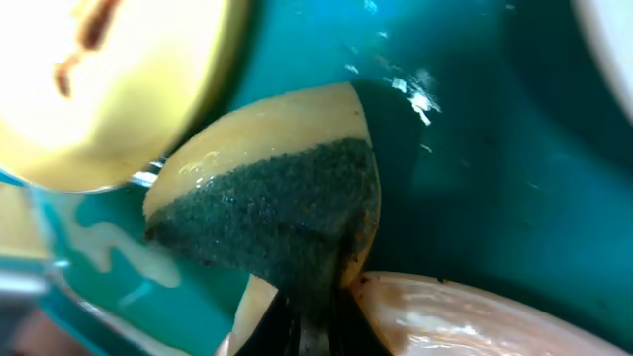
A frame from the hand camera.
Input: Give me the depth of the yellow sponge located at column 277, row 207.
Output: 3.0 inches.
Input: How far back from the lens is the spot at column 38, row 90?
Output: 5.3 inches.
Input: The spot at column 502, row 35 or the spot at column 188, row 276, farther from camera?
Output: The spot at column 188, row 276.
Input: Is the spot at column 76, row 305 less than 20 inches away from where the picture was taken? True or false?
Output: True.
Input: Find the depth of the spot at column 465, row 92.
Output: 3.1 inches.
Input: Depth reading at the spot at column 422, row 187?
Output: 3.5 inches.
